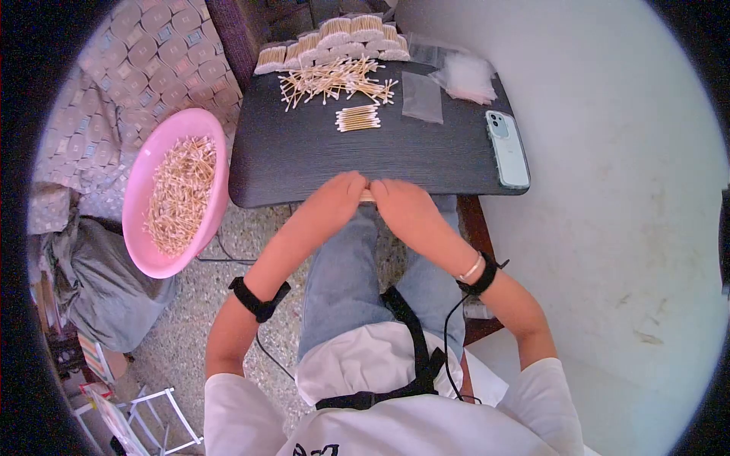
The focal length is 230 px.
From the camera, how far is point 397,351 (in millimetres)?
375

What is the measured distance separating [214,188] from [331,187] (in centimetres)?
20.5

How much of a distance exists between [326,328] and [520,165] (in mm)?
502

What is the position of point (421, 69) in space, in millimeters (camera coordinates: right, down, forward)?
(82, -356, 383)

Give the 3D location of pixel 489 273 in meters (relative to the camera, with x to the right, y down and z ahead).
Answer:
(0.142, 0.042, 0.283)

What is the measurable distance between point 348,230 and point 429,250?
30.6 cm

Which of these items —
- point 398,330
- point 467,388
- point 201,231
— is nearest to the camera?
point 201,231

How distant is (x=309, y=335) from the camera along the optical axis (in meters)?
0.43

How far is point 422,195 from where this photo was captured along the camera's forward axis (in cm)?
30.4

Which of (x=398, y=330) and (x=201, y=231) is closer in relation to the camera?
(x=201, y=231)

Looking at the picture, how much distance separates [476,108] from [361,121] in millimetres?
235

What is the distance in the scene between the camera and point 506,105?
406 millimetres

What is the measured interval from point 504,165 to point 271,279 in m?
0.43

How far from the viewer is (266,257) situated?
0.864ft

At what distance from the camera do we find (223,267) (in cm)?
78.6

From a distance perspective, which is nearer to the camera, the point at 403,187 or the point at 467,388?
the point at 403,187

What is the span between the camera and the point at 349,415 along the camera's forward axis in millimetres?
229

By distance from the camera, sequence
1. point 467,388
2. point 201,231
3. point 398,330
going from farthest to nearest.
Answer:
point 467,388 > point 398,330 > point 201,231

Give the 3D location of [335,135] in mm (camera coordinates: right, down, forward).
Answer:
(-81, -183, 367)

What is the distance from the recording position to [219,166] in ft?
0.98

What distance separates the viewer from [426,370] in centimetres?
35.2

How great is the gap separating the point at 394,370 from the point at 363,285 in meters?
0.19
